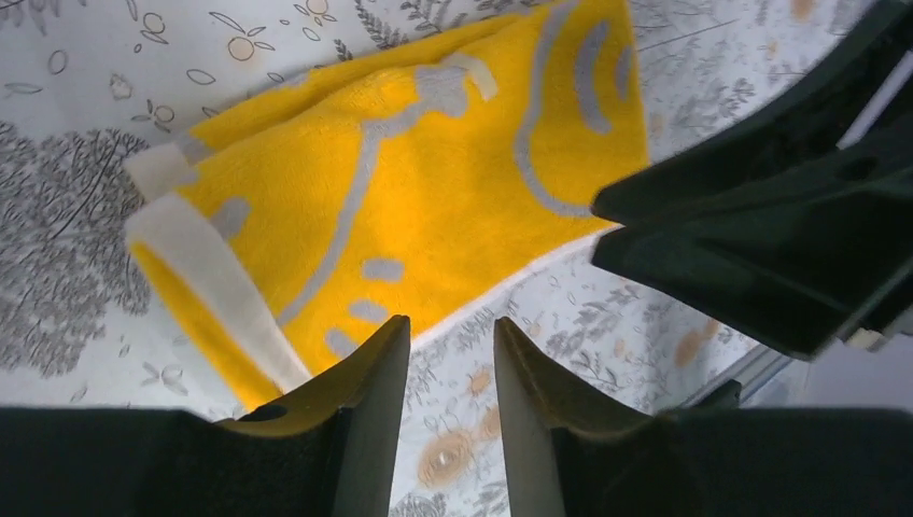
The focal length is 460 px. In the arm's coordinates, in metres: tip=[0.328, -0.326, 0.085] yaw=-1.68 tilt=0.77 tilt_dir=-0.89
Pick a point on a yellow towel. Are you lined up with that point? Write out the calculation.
Yellow towel: at (375, 189)
Where the gripper would land, going straight down: (367, 264)
Gap right in the picture ≈ 0.005 m
Gap up in the picture ≈ 0.033 m
Picture right, in the arm's axes = (cos(yaw), sin(yaw)) = (cos(-1.68), sin(-1.68)) = (-0.109, -0.994)
Picture up, in the arm's axes = (-sin(yaw), cos(yaw)) = (0.994, -0.109)
Move = gap right × picture right + gap up × picture up = 0.005 × (-0.109, -0.994) + 0.033 × (0.994, -0.109) = (0.032, -0.009) m
Target = tip + move = (0.328, -0.326) + (0.032, -0.009) = (0.360, -0.335) m
Length of the move = √(0.032² + (-0.009)²) = 0.033 m
Lined up (within 0.02 m)? 0.033 ≥ 0.02, so no
